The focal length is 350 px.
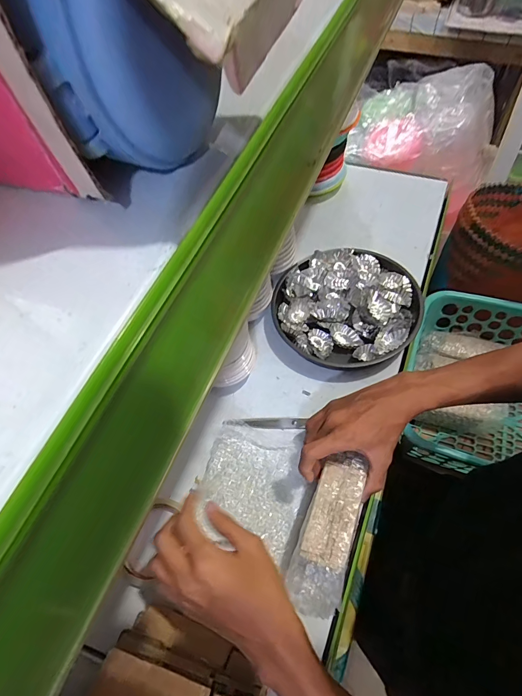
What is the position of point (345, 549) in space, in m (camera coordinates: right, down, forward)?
(0.085, 0.203, 0.310)

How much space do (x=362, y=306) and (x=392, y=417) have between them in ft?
0.651

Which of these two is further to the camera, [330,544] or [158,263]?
[330,544]

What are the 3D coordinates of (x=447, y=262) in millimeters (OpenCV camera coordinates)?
(383, -164, 701)

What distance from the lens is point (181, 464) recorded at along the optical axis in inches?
17.43

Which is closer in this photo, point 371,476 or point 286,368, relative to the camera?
point 371,476

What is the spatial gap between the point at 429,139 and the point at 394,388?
69.7cm

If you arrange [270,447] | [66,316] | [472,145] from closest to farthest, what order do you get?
[66,316]
[270,447]
[472,145]

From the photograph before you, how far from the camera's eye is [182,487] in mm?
425

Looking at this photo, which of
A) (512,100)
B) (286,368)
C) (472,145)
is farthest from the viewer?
(512,100)

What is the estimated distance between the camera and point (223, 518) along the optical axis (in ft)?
0.988

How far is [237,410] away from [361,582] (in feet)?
0.997

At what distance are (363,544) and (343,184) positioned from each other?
0.645m

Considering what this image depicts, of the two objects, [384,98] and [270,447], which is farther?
[384,98]

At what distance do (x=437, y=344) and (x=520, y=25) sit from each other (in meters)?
1.593

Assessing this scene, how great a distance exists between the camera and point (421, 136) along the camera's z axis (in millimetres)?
811

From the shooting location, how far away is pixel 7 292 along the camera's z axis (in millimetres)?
115

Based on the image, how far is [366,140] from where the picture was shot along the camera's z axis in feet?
2.875

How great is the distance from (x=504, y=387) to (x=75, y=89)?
41.7 centimetres

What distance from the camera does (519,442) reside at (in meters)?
0.592

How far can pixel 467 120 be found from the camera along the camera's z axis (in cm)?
81.3

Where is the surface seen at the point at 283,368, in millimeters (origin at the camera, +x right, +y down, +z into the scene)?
(37, 36, 502)

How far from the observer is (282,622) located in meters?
0.244
